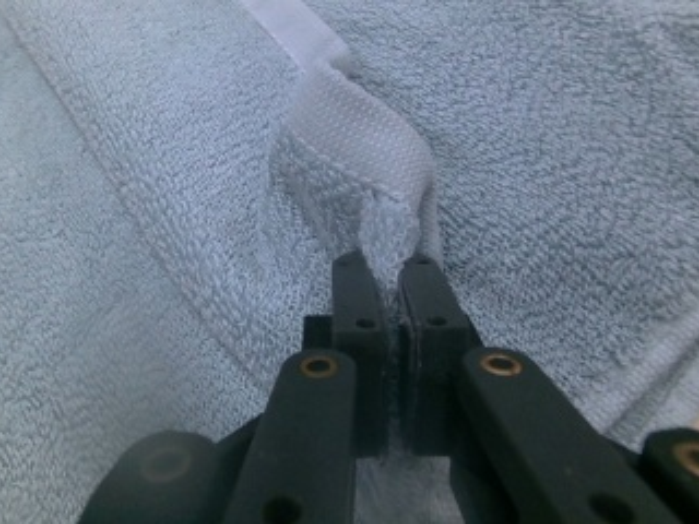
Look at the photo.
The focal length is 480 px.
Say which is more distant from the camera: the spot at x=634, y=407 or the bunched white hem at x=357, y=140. The bunched white hem at x=357, y=140.
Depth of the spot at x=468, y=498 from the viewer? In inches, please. Approximately 3in.
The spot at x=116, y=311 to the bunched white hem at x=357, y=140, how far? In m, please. Approximately 0.09m.
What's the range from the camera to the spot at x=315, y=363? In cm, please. Approximately 7cm.
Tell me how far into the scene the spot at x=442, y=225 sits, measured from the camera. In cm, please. Approximately 12cm.
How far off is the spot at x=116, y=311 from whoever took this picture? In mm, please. Approximately 148mm.
